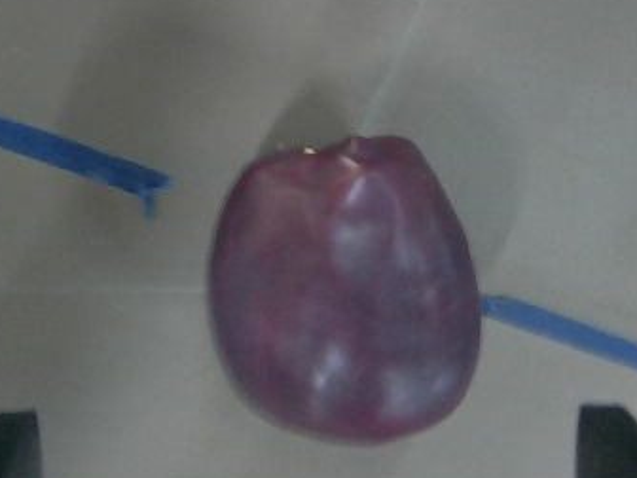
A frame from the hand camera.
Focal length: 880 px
Straight-line range from the fingertips to the dark maroon apple @ [340, 279]: 94 mm.
